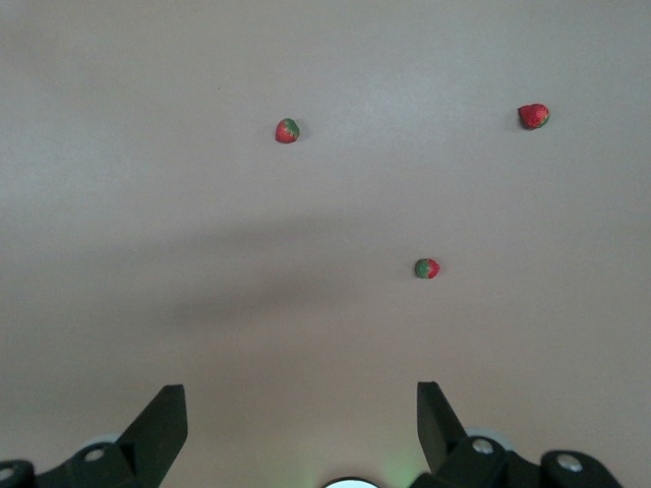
### Along the viewing direction, how far away is the surface at (6, 241) (centimetres)? Leave out the unit.
61.0

### Quick check: how far is the surface at (400, 44) from the surface at (84, 327) (centimetres)? Leave out the unit.
65.3

### What depth does the camera see the surface at (84, 327) at (centimetres)? Leave out the unit.
64.0

### What is the depth value of the surface at (438, 400) (centimetres)? Leave out the unit.
13.2

